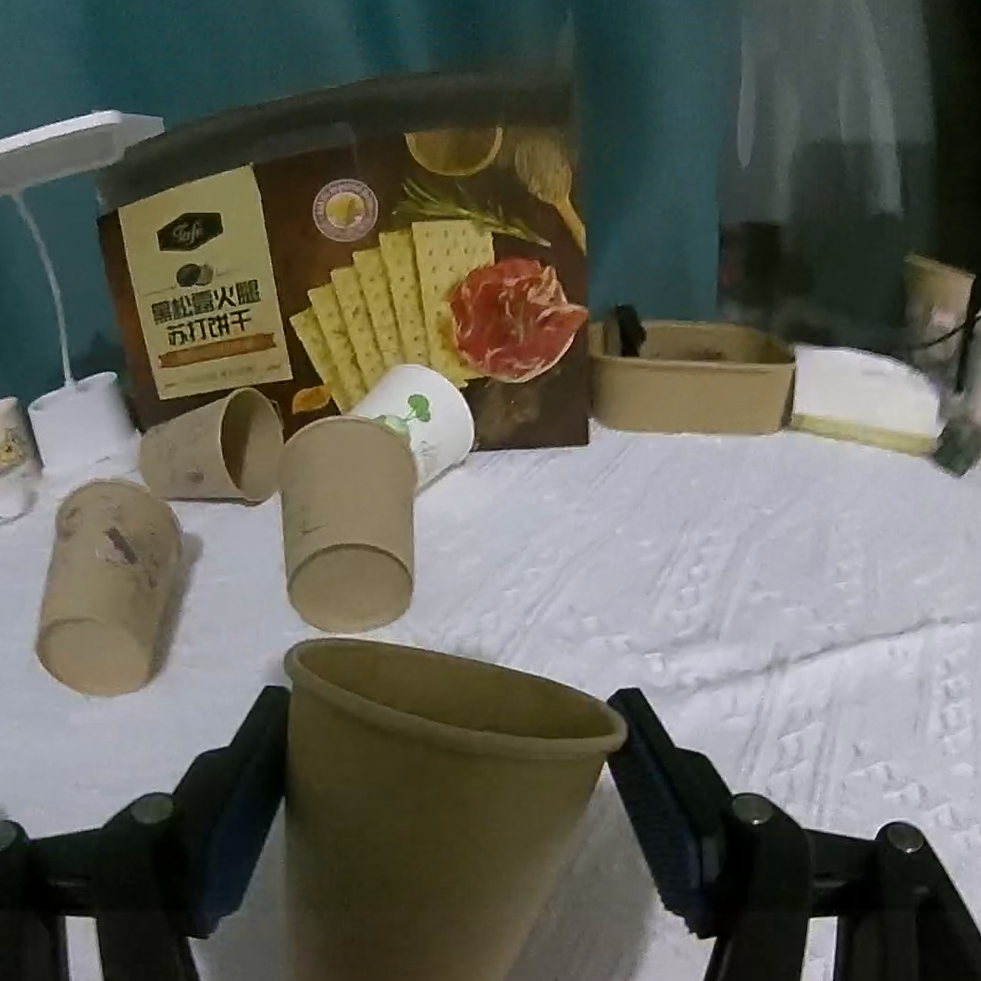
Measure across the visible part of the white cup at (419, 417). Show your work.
Actual size ≈ 6.9 cm
Endpoints: (382, 376), (459, 461)
Apparent size = √((459 - 382)² + (461 - 376)²) = 115 px
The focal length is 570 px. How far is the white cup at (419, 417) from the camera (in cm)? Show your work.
Depth = focal length · actual size / apparent size = 570 · 6.9 / 115 = 34.2 cm
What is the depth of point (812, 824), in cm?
14.3
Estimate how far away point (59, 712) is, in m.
0.21
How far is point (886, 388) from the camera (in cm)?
31.8
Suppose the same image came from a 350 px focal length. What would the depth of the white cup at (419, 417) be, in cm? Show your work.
Depth = focal length · actual size / apparent size = 350 · 6.9 / 115 = 21.0 cm
